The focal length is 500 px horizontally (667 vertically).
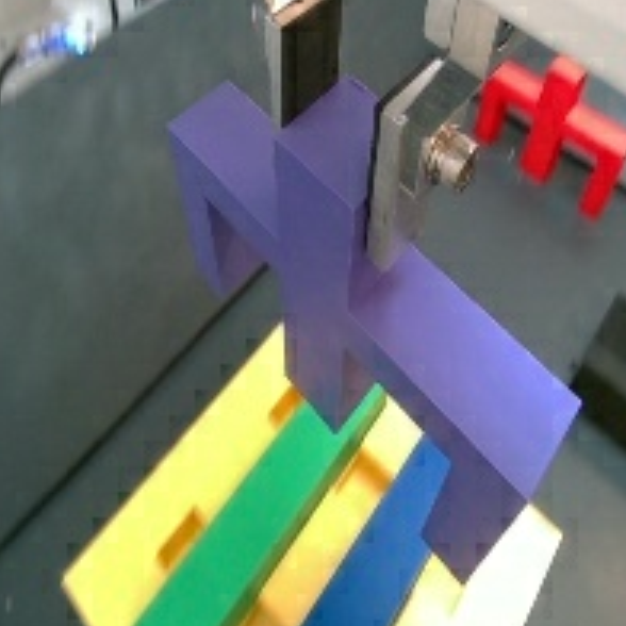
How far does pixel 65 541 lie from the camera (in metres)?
0.383

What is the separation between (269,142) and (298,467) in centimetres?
17.8

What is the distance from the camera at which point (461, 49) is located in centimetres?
10.2

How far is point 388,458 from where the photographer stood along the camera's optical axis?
0.355 meters

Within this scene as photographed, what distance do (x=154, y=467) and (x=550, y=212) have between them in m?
0.447

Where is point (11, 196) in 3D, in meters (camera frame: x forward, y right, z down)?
(0.374, -0.229, -0.066)

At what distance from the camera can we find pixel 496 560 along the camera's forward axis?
1.058 feet

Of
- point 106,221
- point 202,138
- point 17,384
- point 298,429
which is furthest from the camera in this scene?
point 106,221

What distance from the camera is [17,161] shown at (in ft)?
1.235

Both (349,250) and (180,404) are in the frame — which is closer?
(349,250)

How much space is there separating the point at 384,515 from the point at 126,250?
0.267 meters

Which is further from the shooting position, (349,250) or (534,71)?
(534,71)

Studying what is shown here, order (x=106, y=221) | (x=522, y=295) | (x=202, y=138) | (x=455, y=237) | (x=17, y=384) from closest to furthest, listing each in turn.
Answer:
1. (x=202, y=138)
2. (x=17, y=384)
3. (x=106, y=221)
4. (x=522, y=295)
5. (x=455, y=237)

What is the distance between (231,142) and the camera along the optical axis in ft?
0.639

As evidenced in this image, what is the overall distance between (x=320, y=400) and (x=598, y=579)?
28.4cm

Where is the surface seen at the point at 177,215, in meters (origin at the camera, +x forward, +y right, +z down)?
(0.445, -0.121, -0.065)

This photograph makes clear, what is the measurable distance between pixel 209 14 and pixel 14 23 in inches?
19.04

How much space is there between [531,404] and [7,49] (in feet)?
2.499

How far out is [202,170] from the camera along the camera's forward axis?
0.195 m

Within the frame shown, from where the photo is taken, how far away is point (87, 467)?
0.411 meters

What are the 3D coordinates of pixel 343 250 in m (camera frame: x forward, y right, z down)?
(0.145, 0.009, -0.014)

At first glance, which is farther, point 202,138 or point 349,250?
point 202,138

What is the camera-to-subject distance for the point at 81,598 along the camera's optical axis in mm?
314
